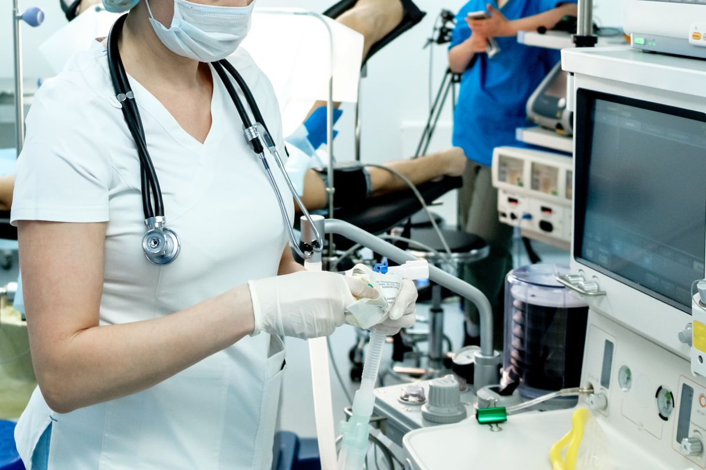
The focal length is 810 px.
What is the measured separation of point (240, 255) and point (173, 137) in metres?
0.17

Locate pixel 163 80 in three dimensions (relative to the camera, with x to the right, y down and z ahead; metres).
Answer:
(-0.25, -0.20, 1.06)

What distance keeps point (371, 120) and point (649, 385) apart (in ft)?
11.9

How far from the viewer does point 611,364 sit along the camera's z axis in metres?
1.17

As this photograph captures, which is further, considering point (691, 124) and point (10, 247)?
point (10, 247)

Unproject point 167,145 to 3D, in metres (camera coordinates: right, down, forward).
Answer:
(-0.24, -0.11, 1.03)

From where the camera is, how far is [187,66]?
1082 millimetres

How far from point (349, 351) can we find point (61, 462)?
7.21 feet

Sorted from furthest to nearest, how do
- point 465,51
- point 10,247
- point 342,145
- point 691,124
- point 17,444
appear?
point 342,145, point 10,247, point 465,51, point 17,444, point 691,124

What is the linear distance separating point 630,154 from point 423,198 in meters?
1.45

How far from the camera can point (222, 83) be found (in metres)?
1.17

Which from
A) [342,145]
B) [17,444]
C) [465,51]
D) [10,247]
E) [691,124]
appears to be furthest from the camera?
[342,145]

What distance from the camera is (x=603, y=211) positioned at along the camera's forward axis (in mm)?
1152

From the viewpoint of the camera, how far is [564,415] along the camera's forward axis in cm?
125

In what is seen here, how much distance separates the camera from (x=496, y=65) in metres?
2.87

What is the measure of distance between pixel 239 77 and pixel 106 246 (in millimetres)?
349

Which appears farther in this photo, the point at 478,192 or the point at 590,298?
the point at 478,192

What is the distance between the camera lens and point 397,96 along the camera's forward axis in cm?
459

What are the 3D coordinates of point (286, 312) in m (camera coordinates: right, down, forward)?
(-0.08, 0.09, 0.95)

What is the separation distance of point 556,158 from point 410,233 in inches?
22.1

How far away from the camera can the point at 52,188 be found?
89 centimetres

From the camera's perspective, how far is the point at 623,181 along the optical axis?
109cm

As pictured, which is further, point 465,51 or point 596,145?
point 465,51
